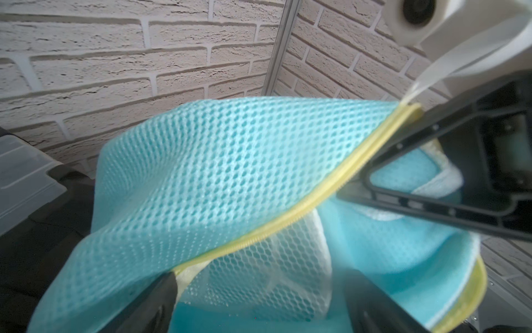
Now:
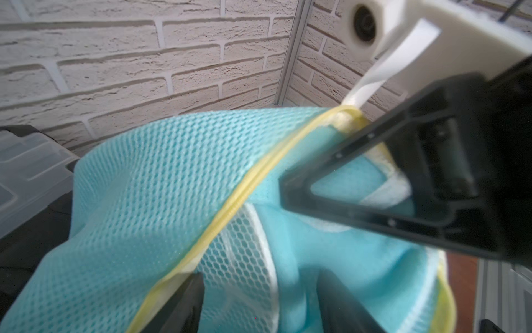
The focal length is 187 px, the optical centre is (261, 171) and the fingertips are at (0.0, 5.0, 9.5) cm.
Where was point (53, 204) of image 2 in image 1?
[34, 215]
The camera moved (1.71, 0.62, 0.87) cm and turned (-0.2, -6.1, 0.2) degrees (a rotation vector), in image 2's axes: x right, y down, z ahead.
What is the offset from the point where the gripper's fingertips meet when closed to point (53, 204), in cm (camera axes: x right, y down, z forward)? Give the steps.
Same point in image 1: (34, 215)
Lens distortion: small
Corrected for the turn = (34, 215) rotated by (0.2, 6.1, -0.2) degrees = (78, 210)
Disparity in x = 78 - 53 = 25 px
Pixels from centre = 78 - 261 = -183 px
Depth = (focal length * move right - pixels from centre * move ahead) / disparity = (187 * 1.71 - (-183) * 0.87) / 25 = (319.77 - (-159.21)) / 25 = 478.98 / 25 = 19.2 cm
Right of the camera ≈ -21.5 cm
Down from the camera ≈ 3.1 cm
From the fingertips = (right, down, depth) - fingertips = (-21.5, 3.1, 19.2) - (0.0, 5.0, 9.5) = (-21.5, -1.9, 9.7) cm
Between the fingers? no
